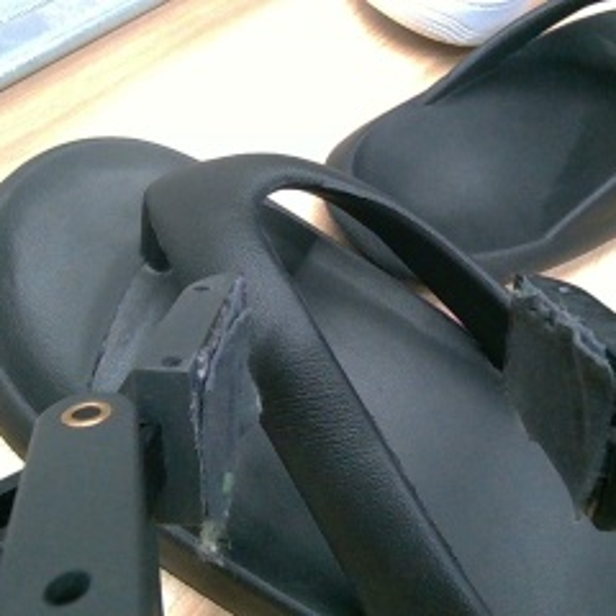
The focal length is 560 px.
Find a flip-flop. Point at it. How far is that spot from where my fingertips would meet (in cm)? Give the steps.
Where the fingertips would meet: pixel (373, 318), depth: about 11.2 cm
Flip-flop: pixel (573, 124), depth: about 26.3 cm
Ahead = object depth - fingertip depth = 26.3 - 11.2 = 15.1 cm
Right of the fingertips: about 10.9 cm
Down from the fingertips: about -8.9 cm
Straight-line distance = sqrt(ahead^2 + right^2 + down^2) = sqrt(15.1^2 + 10.9^2 + (-8.9)^2) = 20.6 cm
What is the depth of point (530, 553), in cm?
15.5
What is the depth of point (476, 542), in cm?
15.4
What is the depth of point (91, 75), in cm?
23.6
